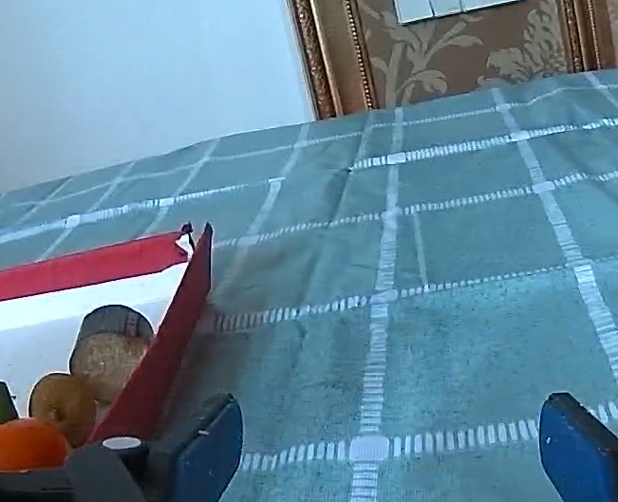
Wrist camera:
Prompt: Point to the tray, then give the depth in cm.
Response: [172, 356], 28.1 cm

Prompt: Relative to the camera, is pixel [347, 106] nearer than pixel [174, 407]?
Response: No.

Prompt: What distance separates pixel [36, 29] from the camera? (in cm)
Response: Roughly 89.4 cm.

